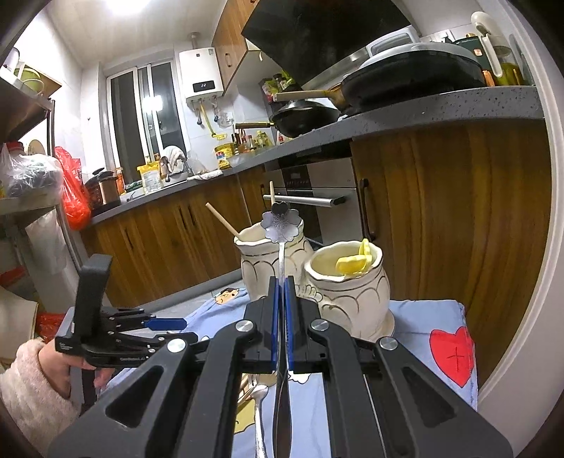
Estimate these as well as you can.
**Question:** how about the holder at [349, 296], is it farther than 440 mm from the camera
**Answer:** No

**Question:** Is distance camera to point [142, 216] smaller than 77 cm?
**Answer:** No

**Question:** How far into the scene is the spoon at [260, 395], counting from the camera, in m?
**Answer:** 0.19 m.

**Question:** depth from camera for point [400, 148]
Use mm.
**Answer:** 334 mm, roughly.

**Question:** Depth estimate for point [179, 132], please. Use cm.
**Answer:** Roughly 169 cm.

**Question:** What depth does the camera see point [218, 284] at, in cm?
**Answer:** The depth is 147 cm.

